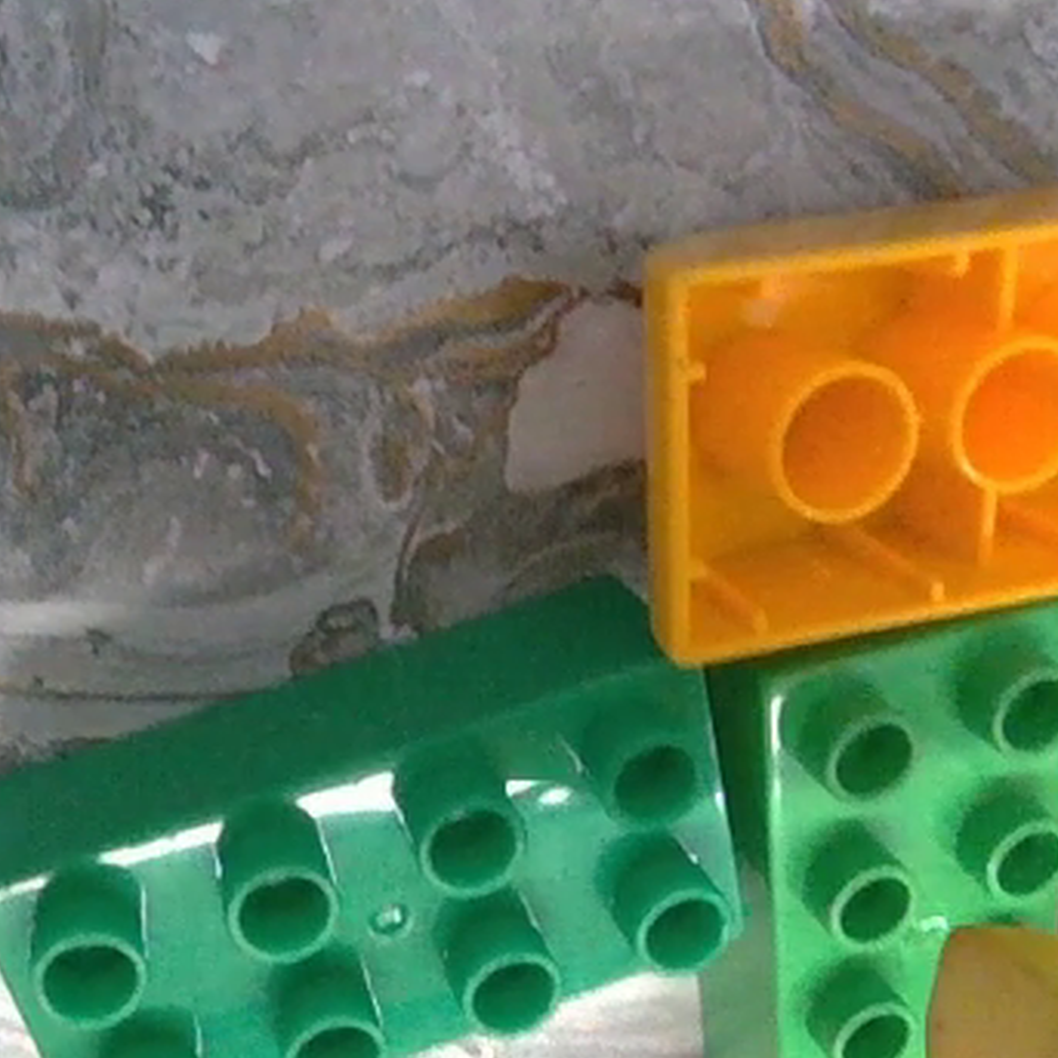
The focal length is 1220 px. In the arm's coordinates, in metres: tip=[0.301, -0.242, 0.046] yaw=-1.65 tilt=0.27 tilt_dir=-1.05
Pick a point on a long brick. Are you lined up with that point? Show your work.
Long brick: at (374, 902)
Where the gripper would land: (359, 916)
Error right in the picture ≈ 0.001 m
Error up in the picture ≈ 0.001 m
Picture right, in the arm's axes = (cos(yaw), sin(yaw)) = (cos(-1.65), sin(-1.65)) = (-0.079, -0.997)
Picture up, in the arm's axes = (-sin(yaw), cos(yaw)) = (0.997, -0.079)
Move = error right · picture right + error up · picture up = 0.001 · (-0.079, -0.997) + 0.001 · (0.997, -0.079) = (0.001, -0.001) m
Goal = tip + move = (0.301, -0.242) + (0.001, -0.001) = (0.302, -0.243) m
Distance to move = √(0.001² + (-0.001)²) = 0.001 m
Lined up (within 0.02 m)? 0.001 < 0.02, so yes
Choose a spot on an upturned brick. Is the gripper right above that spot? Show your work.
Upturned brick: at (1007, 408)
Where the gripper would land: (359, 916)
Error right in the picture ≈ 0.055 m
Error up in the picture ≈ 0.041 m
Picture right, in the arm's axes = (cos(yaw), sin(yaw)) = (cos(-1.65), sin(-1.65)) = (-0.079, -0.997)
Picture up, in the arm's axes = (-sin(yaw), cos(yaw)) = (0.997, -0.079)
Move = error right · picture right + error up · picture up = 0.055 · (-0.079, -0.997) + 0.041 · (0.997, -0.079) = (0.037, -0.058) m
Goal = tip + move = (0.301, -0.242) + (0.037, -0.058) = (0.338, -0.300) m
Distance to move = √(0.037² + (-0.058)²) = 0.069 m
Lined up (within 0.02 m)? 0.069 ≥ 0.02, so no
